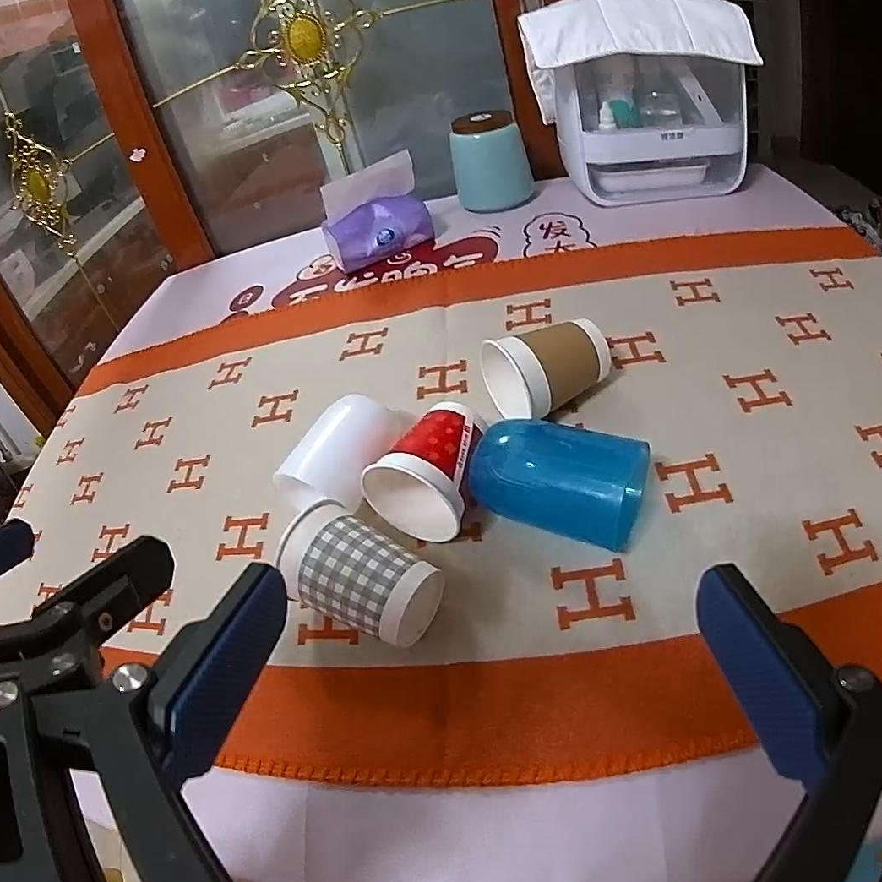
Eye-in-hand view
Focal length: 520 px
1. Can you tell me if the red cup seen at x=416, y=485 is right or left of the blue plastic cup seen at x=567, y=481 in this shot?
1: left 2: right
1
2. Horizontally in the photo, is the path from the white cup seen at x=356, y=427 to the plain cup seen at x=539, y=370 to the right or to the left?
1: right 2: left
1
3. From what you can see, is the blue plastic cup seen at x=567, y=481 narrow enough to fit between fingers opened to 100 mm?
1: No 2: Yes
2
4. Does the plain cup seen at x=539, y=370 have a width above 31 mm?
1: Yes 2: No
1
